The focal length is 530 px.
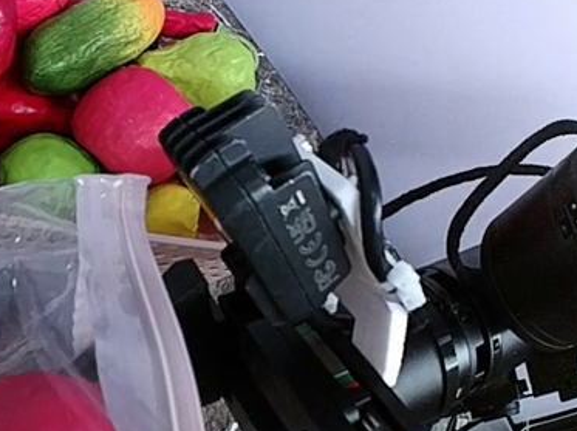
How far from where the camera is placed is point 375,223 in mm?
118

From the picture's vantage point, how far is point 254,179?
0.344ft

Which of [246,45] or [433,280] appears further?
[246,45]

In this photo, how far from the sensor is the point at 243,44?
390mm

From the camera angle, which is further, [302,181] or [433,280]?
[433,280]

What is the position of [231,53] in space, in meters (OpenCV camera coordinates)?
(-0.039, -0.118, 0.372)

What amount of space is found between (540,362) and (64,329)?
8.75 inches

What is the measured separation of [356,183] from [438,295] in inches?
3.57

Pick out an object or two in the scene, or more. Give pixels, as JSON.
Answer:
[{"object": "pinkish zipper", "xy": [139, 371]}]

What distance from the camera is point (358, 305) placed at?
0.474ft

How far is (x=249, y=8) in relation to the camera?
0.747 m

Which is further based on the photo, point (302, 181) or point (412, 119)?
point (412, 119)

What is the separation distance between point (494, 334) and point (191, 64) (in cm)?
27.4

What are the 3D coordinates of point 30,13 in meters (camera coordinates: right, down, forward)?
(-0.151, -0.128, 0.280)

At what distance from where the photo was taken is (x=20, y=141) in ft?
0.952

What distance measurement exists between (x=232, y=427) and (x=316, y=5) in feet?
1.846

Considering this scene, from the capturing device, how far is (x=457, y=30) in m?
0.631

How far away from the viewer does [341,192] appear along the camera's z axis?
115 millimetres
